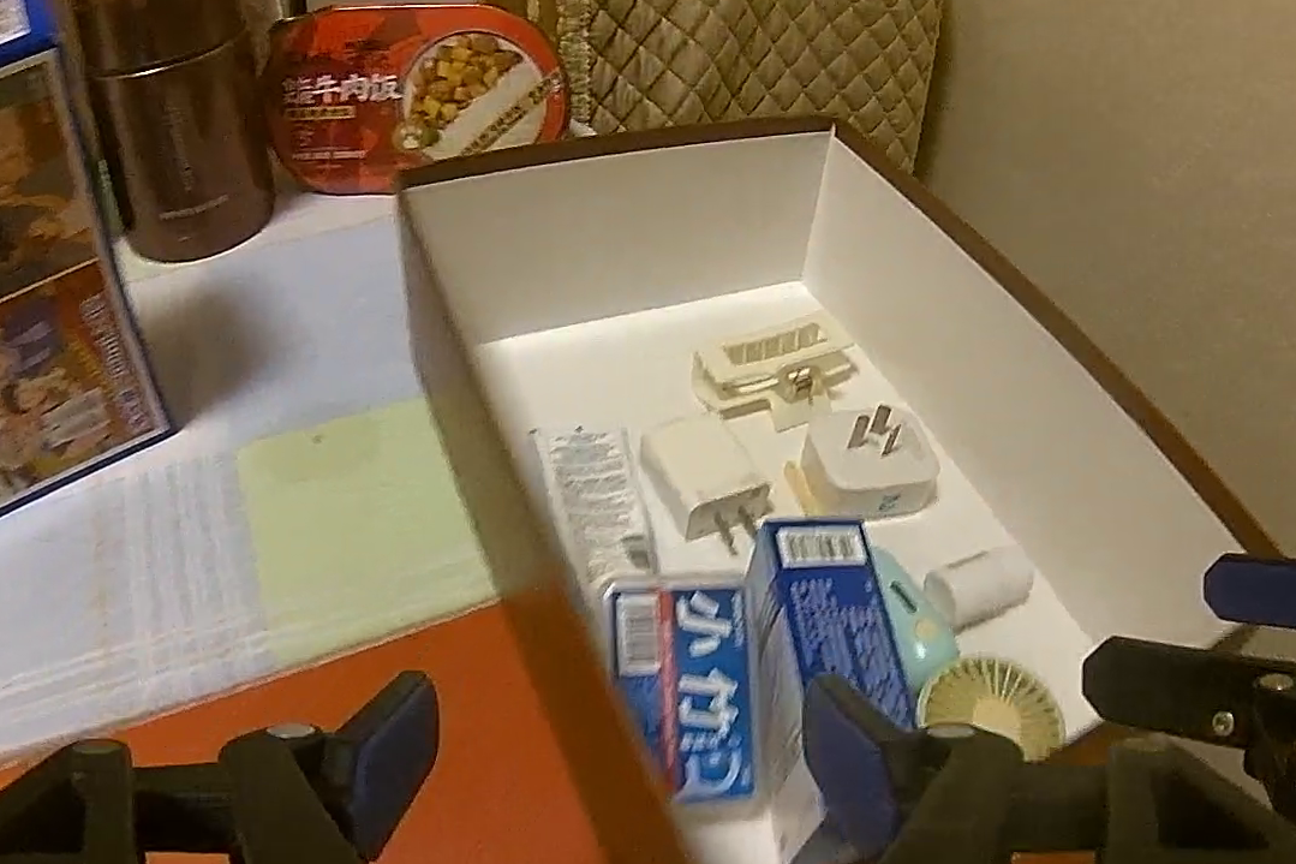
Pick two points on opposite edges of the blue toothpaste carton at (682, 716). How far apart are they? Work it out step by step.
Real size ≈ 7.7 cm
Endpoints: (673, 582), (688, 806)
Apparent size = √((688 - 673)² + (806 - 582)²) = 225 px
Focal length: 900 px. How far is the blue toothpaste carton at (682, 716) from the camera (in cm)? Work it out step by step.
Distance = focal length × real size / apparent size = 900 × 7.7 / 225 = 30.8 cm
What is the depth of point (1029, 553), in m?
0.40
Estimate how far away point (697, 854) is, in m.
0.19
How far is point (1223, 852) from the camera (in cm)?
6.2
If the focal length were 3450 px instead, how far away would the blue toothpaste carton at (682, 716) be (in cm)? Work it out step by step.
Distance = focal length × real size / apparent size = 3450 × 7.7 / 225 = 118.1 cm
